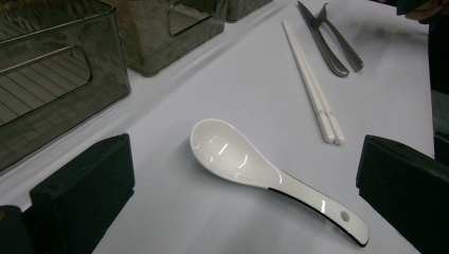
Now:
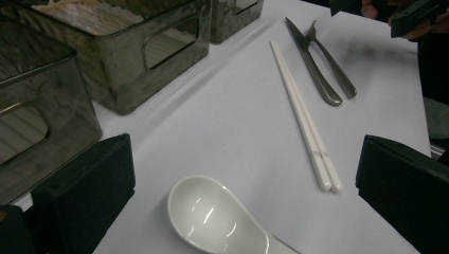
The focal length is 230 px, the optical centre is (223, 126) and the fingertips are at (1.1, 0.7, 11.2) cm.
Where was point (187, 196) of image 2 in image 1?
[206, 133]
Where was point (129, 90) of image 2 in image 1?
[154, 54]
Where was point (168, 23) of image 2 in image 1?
out of view
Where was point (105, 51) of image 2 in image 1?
[137, 13]
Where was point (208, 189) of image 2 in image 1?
[223, 130]
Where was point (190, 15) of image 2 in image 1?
out of view
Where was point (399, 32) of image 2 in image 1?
[405, 9]
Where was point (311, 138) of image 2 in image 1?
[318, 101]
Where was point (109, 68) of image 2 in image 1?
[139, 30]
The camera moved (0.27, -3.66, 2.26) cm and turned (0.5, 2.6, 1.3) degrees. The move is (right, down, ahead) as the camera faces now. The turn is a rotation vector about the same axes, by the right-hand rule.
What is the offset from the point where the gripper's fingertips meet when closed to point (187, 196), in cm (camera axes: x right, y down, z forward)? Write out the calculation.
In image 1: (206, 133)
Lens distortion: small
With the camera's turn undone = (206, 133) rotated by (-0.5, -2.6, -1.3) degrees = (196, 136)
Parallax in y = 136 - 196 = -60 px
Pixels from centre = 136 - 126 = 10 px
Depth = (focal length * move down - pixels from centre * move ahead) / parallax = (230 * (-3.66) - 10 * 2.26) / (-60) = (-841.8 - 22.6) / (-60) = -864.4 / (-60) = 14.4 cm
Right of the camera = (x - centre x) * depth / focal length = (187 - 223) * 14.4 / 230 = -2.3 cm
Down from the camera = (y - centre y) * depth / focal length = (196 - 126) * 14.4 / 230 = 4.4 cm
Offset = (right, down, depth) - fingertips = (-2.3, 4.4, 14.4) - (1.1, 0.7, 11.2) = (-3.4, 3.7, 3.2) cm
Between the fingers? no
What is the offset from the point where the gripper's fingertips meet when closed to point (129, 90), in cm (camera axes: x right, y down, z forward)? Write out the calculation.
In image 1: (154, 54)
Lens distortion: small
With the camera's turn undone = (154, 54) rotated by (-0.5, -2.6, -1.3) degrees = (141, 57)
Parallax in y = 57 - 90 = -33 px
Pixels from centre = 57 - 126 = -69 px
Depth = (focal length * move down - pixels from centre * move ahead) / parallax = (230 * (-3.66) - (-69) * 2.26) / (-33) = (-841.8 - (-155.94)) / (-33) = -685.86 / (-33) = 20.8 cm
Right of the camera = (x - centre x) * depth / focal length = (129 - 223) * 20.8 / 230 = -8.5 cm
Down from the camera = (y - centre y) * depth / focal length = (90 - 126) * 20.8 / 230 = -3.3 cm
Offset = (right, down, depth) - fingertips = (-8.5, -3.3, 20.8) - (1.1, 0.7, 11.2) = (-9.6, -4.0, 9.6) cm
Between the fingers? no
